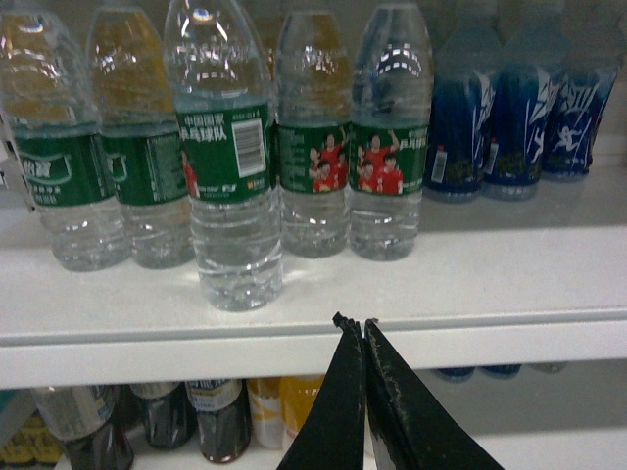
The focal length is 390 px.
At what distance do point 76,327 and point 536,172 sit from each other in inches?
19.14

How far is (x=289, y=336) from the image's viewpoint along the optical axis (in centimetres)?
27.1

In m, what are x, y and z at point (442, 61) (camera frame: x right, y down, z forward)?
(0.129, -0.199, 0.421)

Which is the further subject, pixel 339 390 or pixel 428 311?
pixel 428 311

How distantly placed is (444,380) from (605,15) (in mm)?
523

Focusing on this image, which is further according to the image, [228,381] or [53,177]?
[228,381]

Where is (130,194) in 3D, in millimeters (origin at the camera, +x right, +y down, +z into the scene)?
(-149, -39, 302)

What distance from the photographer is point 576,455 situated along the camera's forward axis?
1.658 ft

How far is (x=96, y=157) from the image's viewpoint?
30.4 centimetres

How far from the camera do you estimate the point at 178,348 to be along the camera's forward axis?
0.265 metres

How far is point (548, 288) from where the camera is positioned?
312 millimetres

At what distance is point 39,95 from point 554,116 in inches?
21.98

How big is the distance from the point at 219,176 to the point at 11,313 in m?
0.198

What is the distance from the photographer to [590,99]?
481 mm

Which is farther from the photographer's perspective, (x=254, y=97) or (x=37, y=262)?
(x=37, y=262)

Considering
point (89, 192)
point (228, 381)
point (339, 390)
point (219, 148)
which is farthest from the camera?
point (228, 381)

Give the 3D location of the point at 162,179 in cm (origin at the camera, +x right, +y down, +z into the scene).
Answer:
(-12.4, -5.1, 30.2)

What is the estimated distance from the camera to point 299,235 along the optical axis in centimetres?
34.8

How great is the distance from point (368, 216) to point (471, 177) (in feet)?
0.631

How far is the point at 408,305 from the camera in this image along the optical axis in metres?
0.291

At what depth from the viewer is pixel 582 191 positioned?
1.649ft

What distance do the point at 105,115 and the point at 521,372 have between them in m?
0.659

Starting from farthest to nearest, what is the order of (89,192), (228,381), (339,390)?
(228,381)
(89,192)
(339,390)
